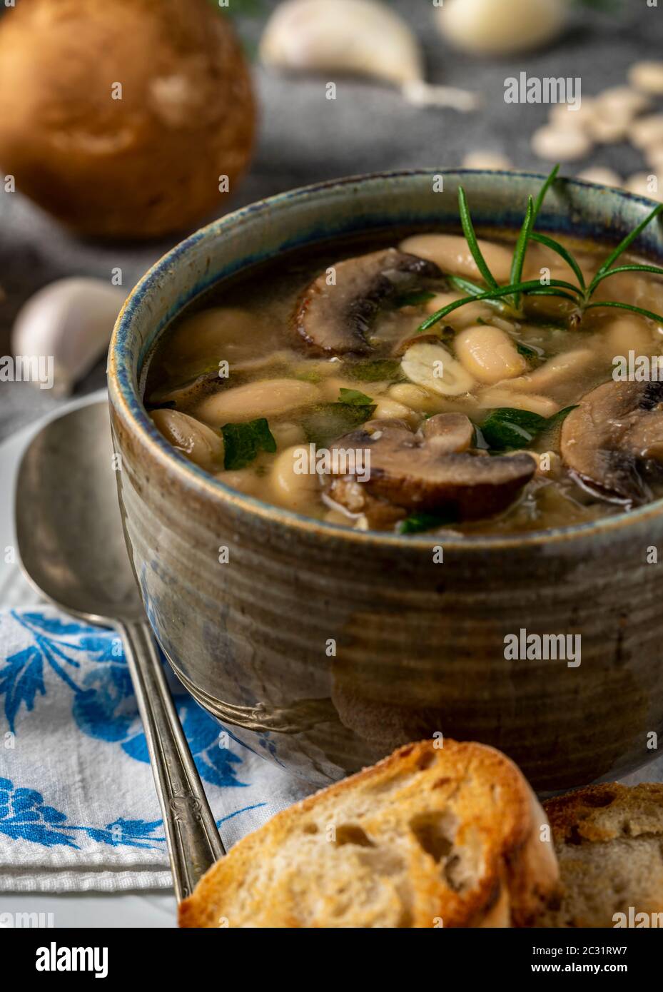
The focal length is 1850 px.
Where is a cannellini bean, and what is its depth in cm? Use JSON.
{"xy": [257, 401], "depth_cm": 36.9}
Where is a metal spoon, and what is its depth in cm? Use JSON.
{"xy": [110, 599], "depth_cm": 42.9}
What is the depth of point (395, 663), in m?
0.32
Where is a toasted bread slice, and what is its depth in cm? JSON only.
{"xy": [391, 850], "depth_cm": 32.2}
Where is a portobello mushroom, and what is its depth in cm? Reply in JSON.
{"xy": [431, 471], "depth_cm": 33.3}
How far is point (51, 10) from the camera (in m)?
0.59
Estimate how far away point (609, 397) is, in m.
0.36
